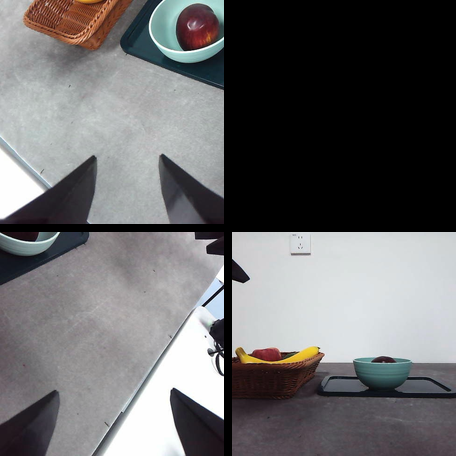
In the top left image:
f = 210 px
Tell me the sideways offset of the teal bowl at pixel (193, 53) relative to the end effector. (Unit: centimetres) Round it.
right: 8 centimetres
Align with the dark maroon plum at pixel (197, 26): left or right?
right
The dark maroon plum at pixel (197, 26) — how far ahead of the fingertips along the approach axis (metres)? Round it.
0.20 metres
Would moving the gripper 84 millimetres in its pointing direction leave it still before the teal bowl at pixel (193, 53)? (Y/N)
Y
